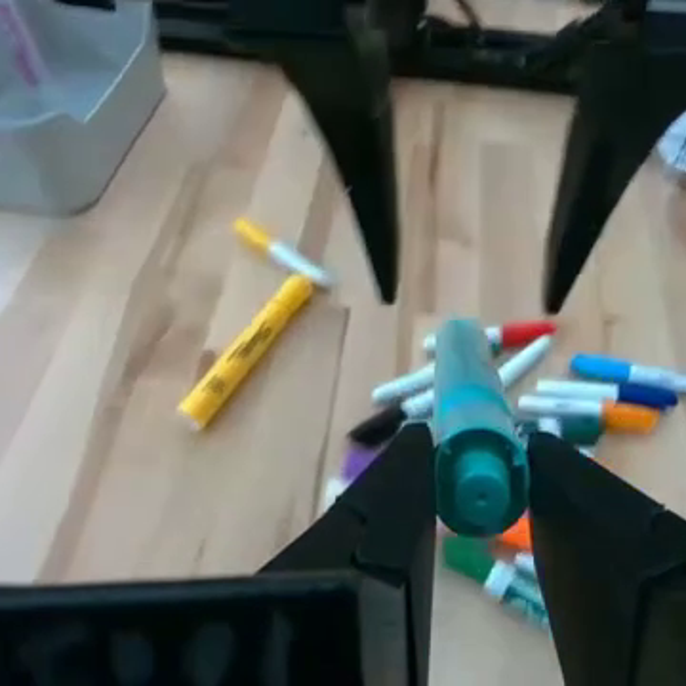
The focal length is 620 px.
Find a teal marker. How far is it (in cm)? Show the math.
Pixel: (479, 448)
Edges: (433, 430), (513, 426)
Size in pixels = √((513 - 433)² + (430 - 426)²) = 80 px
Actual size ≈ 1.4 cm
Distance = focal length × actual size / size in pixels = 620 × 1.4 / 80 = 10.8 cm
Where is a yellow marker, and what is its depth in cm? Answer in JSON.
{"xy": [212, 391], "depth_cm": 35.5}
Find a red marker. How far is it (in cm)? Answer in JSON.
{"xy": [513, 334], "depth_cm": 40.8}
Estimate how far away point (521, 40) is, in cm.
58.8
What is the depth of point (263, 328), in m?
0.39
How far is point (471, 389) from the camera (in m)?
0.12
